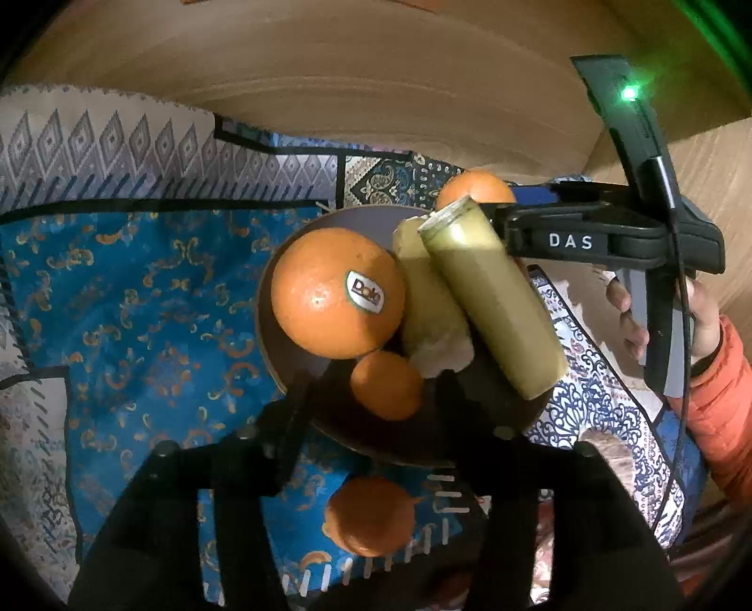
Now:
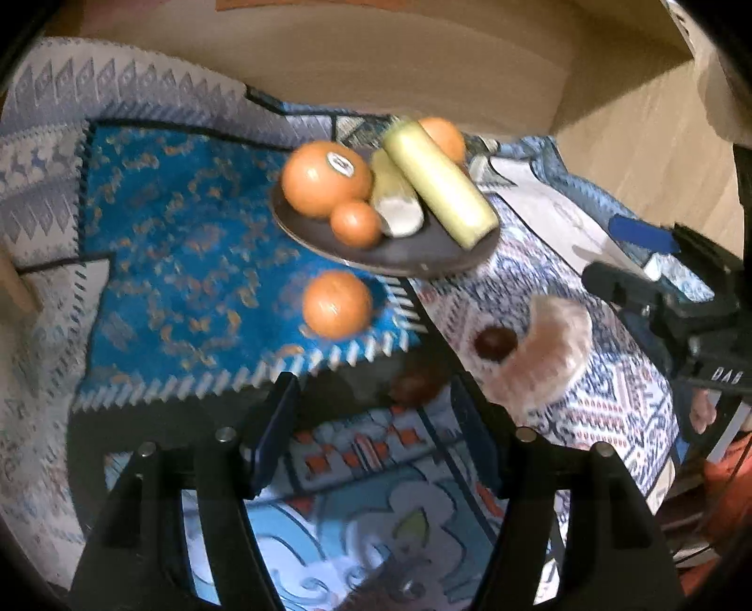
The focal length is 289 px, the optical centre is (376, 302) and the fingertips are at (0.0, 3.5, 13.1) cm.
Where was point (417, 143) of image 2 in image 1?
[479, 246]
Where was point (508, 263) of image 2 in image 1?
[558, 389]
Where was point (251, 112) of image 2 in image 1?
[224, 158]
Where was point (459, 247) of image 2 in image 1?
[516, 395]
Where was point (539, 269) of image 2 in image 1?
[586, 386]
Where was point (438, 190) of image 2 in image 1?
[505, 326]
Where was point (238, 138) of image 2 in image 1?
[206, 201]
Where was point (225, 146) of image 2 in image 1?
[187, 219]
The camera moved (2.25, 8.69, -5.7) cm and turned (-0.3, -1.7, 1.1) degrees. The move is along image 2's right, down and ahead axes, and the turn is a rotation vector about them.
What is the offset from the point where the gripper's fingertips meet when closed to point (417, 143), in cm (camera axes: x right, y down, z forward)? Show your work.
Same point in image 1: (479, 246)
Lens distortion: too large to triangulate
Estimated depth ≈ 18.4 cm
Right of the camera ≈ 2.9 cm
Down from the camera ≈ -11.5 cm
Offset = (right, down, depth) - fingertips = (2.9, -11.5, 18.4) - (0.0, 3.5, 13.1) = (2.9, -15.0, 5.3) cm
Between the fingers? no
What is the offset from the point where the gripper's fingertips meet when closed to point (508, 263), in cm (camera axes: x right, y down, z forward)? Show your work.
Same point in image 1: (558, 389)
Lens distortion: too large to triangulate
Estimated depth ≈ 21.4 cm
Right of the camera ≈ 10.7 cm
Down from the camera ≈ -3.1 cm
Offset = (right, down, depth) - fingertips = (10.7, -3.1, 21.4) - (0.0, 3.5, 13.1) = (10.7, -6.6, 8.3) cm
Between the fingers? no
